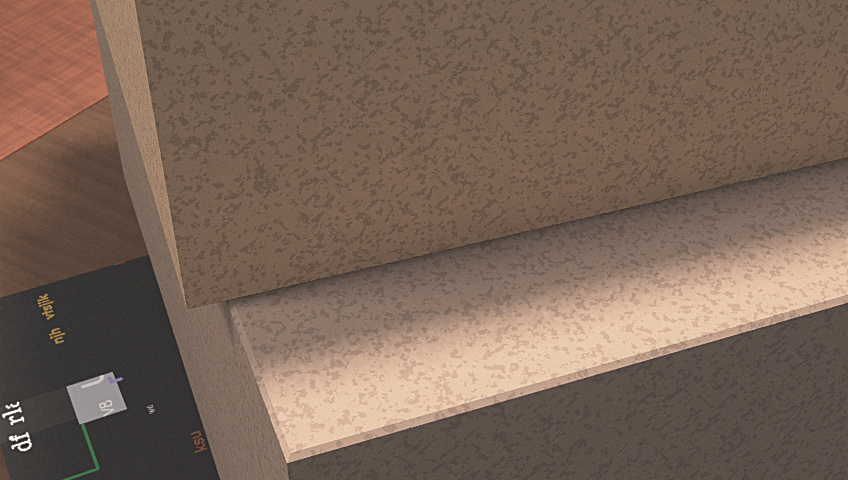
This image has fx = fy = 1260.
- Estimate how far from the lens the surface at column 658, row 358 is. [m] Answer in a sentence.
- Along the camera's viewing axis, the surface at column 658, row 358 is 0.175 metres out.
- In the actual world, the surface at column 385, row 203 is how far from the surface at column 658, row 358 in m? Answer in a sentence.
- A straight line from the surface at column 385, row 203 to the surface at column 658, row 358 would be 0.044 metres long.
- Please report the distance between the lens and the surface at column 385, row 203. [m] Answer in a sentence.
- The picture puts the surface at column 385, row 203 at a depth of 0.180 metres.
- Depth to the surface at column 211, row 216, please. [m] Answer in a sentence.
- The distance from the camera to the surface at column 211, row 216 is 0.171 metres.
- If I'm looking through this camera, how far away is the surface at column 579, row 209 in m? Answer in a sentence.
- The surface at column 579, row 209 appears at a camera distance of 0.194 metres.
- Looking at this photo, what's the depth of the surface at column 242, row 279 in m? Answer in a sentence.
- The range from the camera to the surface at column 242, row 279 is 0.180 metres.
- Give me the depth of the surface at column 545, row 470. [m] Answer in a sentence.
- The surface at column 545, row 470 sits 0.182 metres from the camera.
